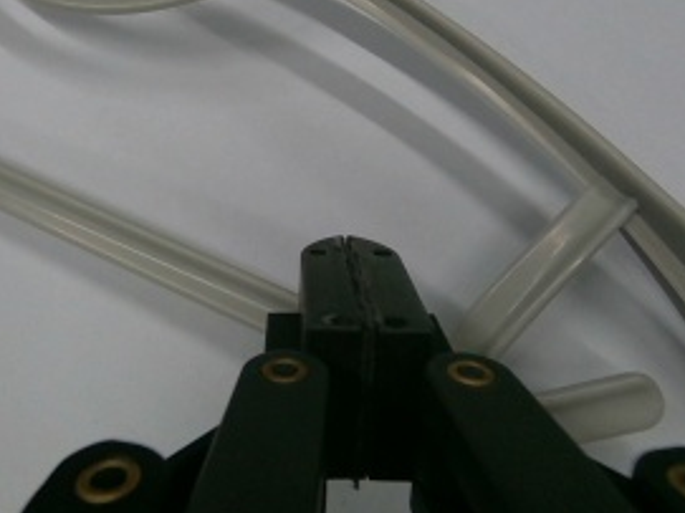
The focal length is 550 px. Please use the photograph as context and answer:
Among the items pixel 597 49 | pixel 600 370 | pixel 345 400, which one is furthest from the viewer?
pixel 597 49

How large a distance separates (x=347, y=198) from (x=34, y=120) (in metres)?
0.092

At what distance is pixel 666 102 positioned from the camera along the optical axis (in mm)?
156

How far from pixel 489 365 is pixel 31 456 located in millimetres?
99

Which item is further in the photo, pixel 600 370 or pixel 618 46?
pixel 618 46

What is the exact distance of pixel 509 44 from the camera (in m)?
0.163

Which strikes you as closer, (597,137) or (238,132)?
(597,137)

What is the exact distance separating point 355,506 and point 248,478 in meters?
0.043

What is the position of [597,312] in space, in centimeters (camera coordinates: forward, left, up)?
(11.8, -5.2, -1.1)

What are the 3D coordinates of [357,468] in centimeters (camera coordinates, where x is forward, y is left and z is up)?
(8.3, -0.2, -3.1)

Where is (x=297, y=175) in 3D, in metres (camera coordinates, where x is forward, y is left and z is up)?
(0.144, 0.012, 0.021)

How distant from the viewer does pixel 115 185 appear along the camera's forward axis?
14.1 centimetres

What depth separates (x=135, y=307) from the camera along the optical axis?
0.128 meters

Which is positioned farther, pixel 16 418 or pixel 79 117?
pixel 79 117

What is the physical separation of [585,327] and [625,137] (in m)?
0.063

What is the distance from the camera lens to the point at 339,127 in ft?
0.492

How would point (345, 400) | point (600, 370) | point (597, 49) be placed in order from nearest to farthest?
point (345, 400)
point (600, 370)
point (597, 49)

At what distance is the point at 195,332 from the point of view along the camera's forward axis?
0.121 metres

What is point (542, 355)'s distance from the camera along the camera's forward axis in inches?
4.48

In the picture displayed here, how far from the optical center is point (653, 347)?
11.4cm

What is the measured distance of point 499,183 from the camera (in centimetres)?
13.3

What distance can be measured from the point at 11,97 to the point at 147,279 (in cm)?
7.5

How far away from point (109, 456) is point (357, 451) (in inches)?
1.44
